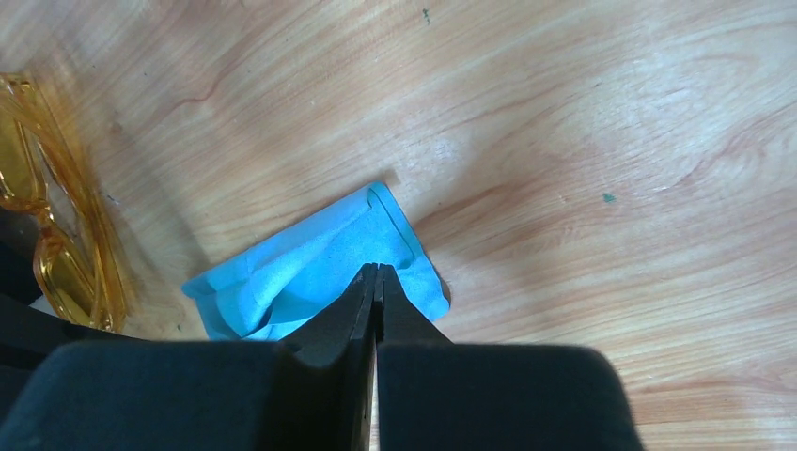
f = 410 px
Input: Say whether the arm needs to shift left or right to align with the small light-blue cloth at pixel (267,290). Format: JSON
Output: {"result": "left"}
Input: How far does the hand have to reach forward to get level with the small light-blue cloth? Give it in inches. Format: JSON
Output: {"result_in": 0.6}
